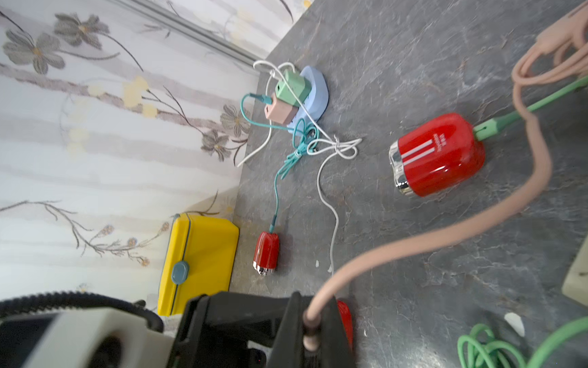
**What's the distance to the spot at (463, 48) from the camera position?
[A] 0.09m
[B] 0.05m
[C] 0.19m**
C

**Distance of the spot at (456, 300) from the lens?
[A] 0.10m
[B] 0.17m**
B

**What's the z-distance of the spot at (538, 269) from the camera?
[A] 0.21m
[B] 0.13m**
B

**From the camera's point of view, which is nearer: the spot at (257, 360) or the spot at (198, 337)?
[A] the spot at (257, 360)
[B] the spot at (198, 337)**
B

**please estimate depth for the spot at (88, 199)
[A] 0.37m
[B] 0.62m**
B

